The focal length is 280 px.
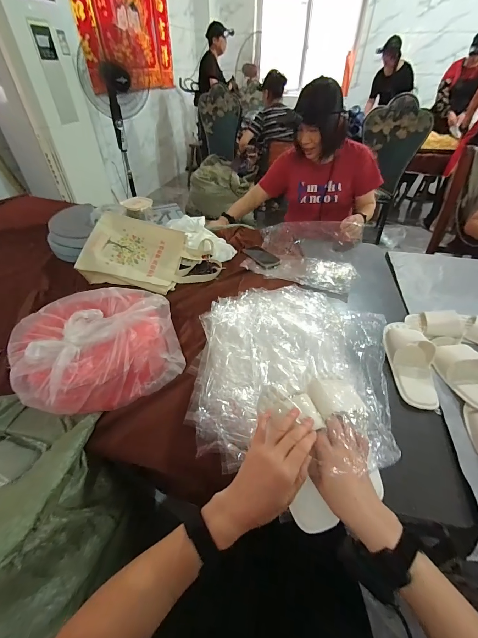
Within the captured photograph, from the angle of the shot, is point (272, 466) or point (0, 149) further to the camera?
point (0, 149)

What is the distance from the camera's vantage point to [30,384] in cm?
49.2

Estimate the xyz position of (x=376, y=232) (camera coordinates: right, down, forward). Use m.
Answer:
(1.073, -0.671, 2.171)

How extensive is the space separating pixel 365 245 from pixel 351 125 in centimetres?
174.1

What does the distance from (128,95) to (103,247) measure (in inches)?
63.77

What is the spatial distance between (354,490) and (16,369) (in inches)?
23.39

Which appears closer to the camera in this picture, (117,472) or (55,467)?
(55,467)

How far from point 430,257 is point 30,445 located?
53.35 inches

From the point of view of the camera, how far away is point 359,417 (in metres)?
0.432

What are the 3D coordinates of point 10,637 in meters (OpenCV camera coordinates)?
(-0.400, 0.556, 0.470)

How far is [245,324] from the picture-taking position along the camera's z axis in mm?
676

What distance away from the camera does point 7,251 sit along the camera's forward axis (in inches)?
40.28

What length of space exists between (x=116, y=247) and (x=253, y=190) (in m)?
0.688

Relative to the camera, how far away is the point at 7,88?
1648mm

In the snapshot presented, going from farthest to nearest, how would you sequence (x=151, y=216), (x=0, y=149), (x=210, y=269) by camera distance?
(x=0, y=149), (x=151, y=216), (x=210, y=269)

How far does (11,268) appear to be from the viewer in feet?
3.121

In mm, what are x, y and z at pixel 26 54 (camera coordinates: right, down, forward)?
(-1008, -1250, 1339)

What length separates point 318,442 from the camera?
1.349 feet

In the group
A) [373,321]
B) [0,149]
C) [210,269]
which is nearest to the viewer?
[373,321]

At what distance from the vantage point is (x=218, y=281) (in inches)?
35.79

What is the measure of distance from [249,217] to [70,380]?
225.8 centimetres

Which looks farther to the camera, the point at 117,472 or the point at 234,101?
the point at 234,101

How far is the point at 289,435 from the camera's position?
0.402 meters
